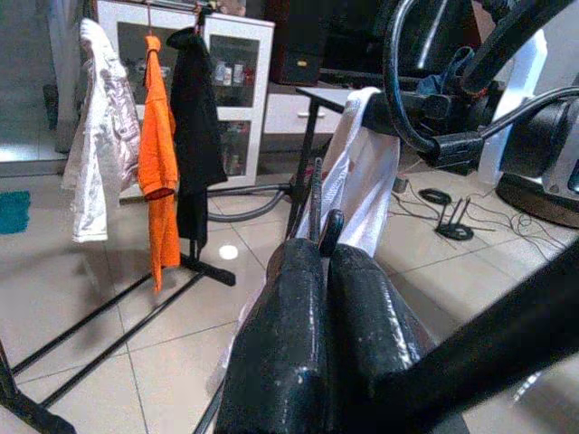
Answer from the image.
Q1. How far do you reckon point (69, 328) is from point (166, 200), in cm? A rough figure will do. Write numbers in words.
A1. fifty centimetres

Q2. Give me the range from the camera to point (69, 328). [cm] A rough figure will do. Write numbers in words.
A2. one hundred three centimetres

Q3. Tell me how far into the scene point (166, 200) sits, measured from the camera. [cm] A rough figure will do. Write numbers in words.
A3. ninety centimetres

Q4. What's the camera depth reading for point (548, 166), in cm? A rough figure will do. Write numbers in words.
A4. twenty centimetres

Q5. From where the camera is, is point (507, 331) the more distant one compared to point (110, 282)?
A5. no

